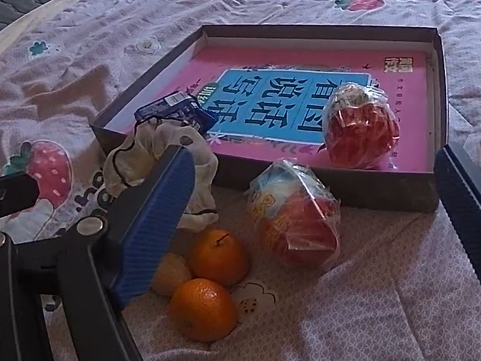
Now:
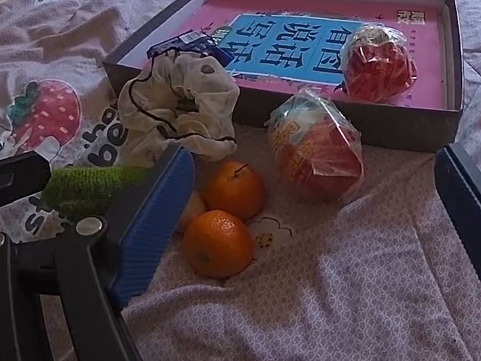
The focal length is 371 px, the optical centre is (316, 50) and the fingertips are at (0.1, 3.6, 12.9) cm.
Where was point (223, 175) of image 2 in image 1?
[206, 245]
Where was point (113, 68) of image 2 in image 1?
[101, 132]
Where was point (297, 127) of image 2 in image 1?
[273, 200]
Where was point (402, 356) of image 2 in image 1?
out of view
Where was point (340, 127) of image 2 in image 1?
[315, 200]
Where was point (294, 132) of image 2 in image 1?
[270, 205]
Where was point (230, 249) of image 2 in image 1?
[214, 316]
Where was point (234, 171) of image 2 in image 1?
[217, 239]
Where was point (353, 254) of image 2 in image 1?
[335, 319]
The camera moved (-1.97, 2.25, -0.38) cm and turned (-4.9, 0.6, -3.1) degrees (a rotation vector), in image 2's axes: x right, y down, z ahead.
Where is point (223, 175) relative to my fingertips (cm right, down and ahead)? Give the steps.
Same point in image 1: (206, 245)
Lens distortion: too large to triangulate
Depth by eye ≈ 21.1 cm
Right of the camera ≈ -5.7 cm
Down from the camera ≈ 7.6 cm
Offset = (right, down, depth) - fingertips = (-5.7, 7.6, 21.1) - (0.1, 3.6, 12.9) = (-5.8, 4.0, 8.2) cm
Is that point where the fingertips would close? no
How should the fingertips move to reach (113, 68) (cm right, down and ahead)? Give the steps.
Same point in image 1: (101, 132)
Lens distortion: too large to triangulate
Depth by eye ≈ 29.3 cm
Right of the camera ≈ -18.0 cm
Down from the camera ≈ 1.6 cm
Offset = (right, down, depth) - fingertips = (-18.0, 1.6, 29.3) - (0.1, 3.6, 12.9) = (-18.1, -2.0, 16.4) cm
Is that point where the fingertips would close? no
